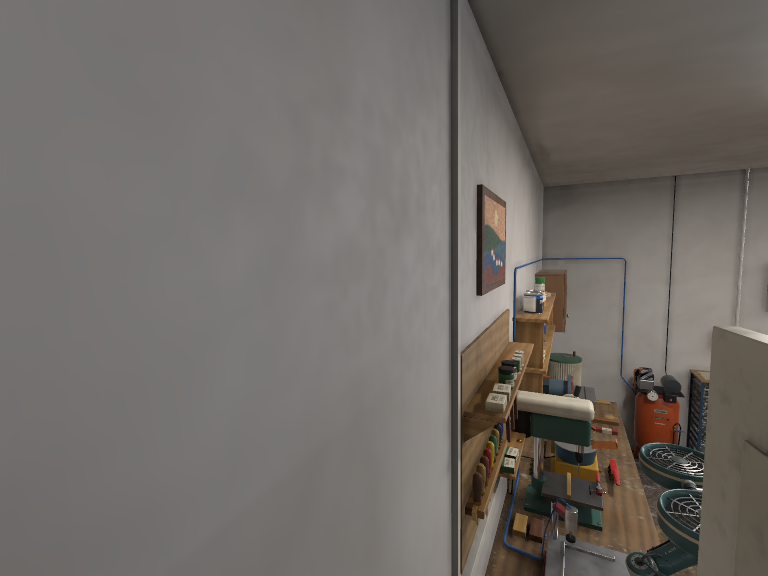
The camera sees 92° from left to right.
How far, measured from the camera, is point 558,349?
13.844 ft

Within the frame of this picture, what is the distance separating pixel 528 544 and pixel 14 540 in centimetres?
192.8

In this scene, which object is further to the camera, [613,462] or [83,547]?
[613,462]

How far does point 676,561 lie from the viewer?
1.128m

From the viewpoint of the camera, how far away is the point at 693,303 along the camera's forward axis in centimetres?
364.1

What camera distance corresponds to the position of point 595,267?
3.984m

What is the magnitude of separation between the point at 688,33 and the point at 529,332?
1.375 meters

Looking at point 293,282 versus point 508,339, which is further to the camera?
point 508,339

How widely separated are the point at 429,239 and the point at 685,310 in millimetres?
4078

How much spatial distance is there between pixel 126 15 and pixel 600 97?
202.2cm

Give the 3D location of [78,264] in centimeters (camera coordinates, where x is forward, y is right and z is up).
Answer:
(23.0, -18.9, 1.5)

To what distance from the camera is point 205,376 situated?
0.313m

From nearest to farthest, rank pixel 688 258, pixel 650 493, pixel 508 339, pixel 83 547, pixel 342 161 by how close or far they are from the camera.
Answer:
pixel 83 547 → pixel 342 161 → pixel 508 339 → pixel 650 493 → pixel 688 258

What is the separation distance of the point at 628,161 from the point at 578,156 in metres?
0.540

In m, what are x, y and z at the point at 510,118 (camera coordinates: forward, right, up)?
(1.814, 0.617, 0.827)

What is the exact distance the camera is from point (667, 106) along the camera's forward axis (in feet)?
6.093

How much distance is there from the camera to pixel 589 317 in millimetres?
4052

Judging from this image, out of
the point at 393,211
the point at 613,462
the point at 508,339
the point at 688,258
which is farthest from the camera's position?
the point at 688,258

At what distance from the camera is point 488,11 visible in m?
1.097

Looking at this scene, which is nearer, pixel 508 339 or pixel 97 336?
pixel 97 336

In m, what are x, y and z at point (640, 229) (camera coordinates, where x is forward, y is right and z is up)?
(3.777, 2.606, 0.594)

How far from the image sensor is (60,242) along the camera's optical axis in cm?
22.2

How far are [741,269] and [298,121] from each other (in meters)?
4.551
